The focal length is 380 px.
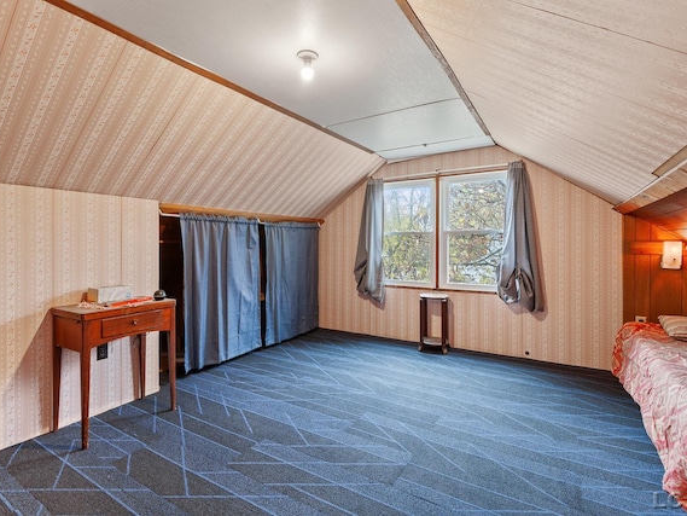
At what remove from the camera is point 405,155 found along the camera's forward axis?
4572 mm

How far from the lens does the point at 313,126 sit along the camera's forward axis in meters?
3.38

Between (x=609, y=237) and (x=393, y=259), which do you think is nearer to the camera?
(x=609, y=237)

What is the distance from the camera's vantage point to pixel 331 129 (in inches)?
139

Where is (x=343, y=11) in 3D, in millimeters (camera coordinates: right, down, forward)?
(-1, -1130, 1729)

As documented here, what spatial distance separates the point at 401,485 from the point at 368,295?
126 inches

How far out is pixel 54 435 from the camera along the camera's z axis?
2493mm

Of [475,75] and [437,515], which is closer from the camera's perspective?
[437,515]

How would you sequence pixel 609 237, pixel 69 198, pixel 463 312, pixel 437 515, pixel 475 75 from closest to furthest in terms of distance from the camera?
pixel 437 515, pixel 475 75, pixel 69 198, pixel 609 237, pixel 463 312

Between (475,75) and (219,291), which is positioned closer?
(475,75)

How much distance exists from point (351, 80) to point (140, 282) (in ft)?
7.55

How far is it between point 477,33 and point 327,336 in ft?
13.8

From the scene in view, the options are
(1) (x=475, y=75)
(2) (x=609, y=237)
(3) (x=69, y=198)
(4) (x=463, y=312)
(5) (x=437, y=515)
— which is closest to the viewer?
(5) (x=437, y=515)

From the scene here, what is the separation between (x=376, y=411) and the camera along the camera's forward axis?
2.92m

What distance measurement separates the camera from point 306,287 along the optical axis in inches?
208

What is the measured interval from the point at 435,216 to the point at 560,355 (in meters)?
2.06

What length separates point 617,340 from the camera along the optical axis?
3.54 metres

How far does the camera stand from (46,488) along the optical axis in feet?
6.43

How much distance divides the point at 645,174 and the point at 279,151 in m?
2.76

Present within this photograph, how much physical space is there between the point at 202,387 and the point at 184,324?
707mm

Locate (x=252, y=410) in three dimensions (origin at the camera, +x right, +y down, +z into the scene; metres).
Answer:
(-0.70, 1.17, 2.90)

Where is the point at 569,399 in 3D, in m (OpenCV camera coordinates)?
(1.86, 1.17, 3.14)

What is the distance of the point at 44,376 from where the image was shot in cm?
252
